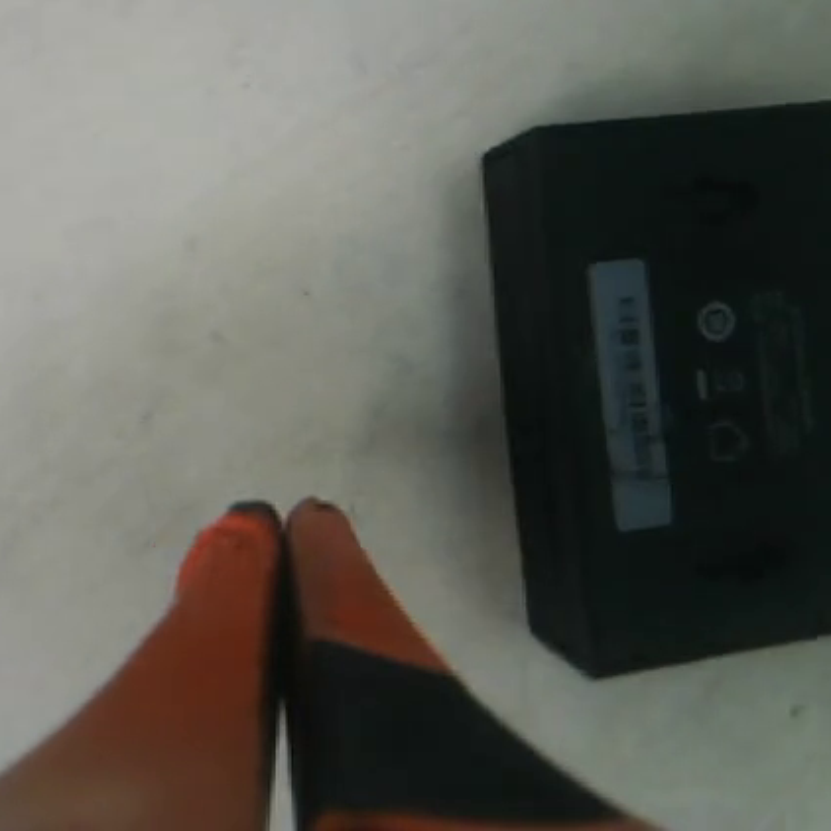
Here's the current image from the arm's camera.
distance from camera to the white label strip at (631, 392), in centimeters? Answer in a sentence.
The range from the camera to the white label strip at (631, 392) is 14.1 cm.
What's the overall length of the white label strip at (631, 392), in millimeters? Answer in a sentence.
Tip to tip, the white label strip at (631, 392) measures about 39 mm.
